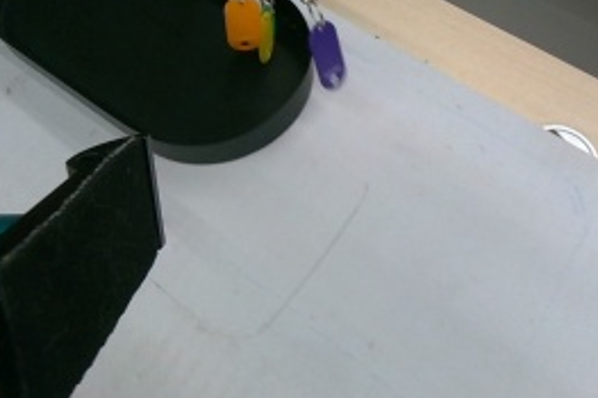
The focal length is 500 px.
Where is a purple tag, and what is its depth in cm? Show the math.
Position in the image: (321, 39)
Opposite edges: (318, 24), (336, 88)
Size in pixels = √((336 - 318)² + (88 - 24)²) = 66 px
Actual size ≈ 4.5 cm
Distance from the camera = focal length · actual size / size in pixels = 500 · 4.5 / 66 = 34.1 cm
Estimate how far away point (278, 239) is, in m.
0.317
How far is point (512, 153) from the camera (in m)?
0.345
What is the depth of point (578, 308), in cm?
29.6
